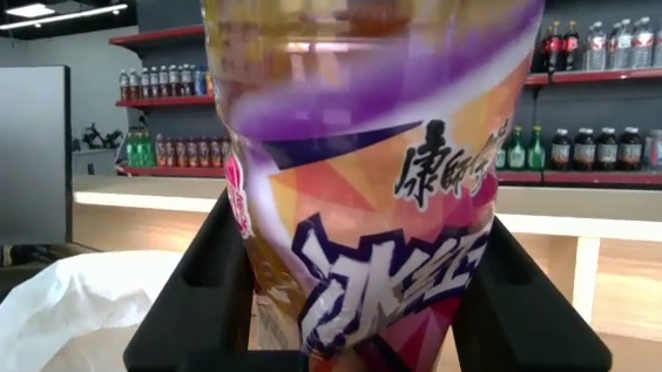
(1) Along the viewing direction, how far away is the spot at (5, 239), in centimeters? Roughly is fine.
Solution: 61
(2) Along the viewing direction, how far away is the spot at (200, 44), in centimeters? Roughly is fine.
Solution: 193
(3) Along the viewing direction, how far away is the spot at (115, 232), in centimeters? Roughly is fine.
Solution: 73
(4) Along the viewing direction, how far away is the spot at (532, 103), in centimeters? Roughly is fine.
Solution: 169
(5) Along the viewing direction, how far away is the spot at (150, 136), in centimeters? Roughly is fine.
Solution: 212
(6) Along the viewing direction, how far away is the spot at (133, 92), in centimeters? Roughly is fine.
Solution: 186
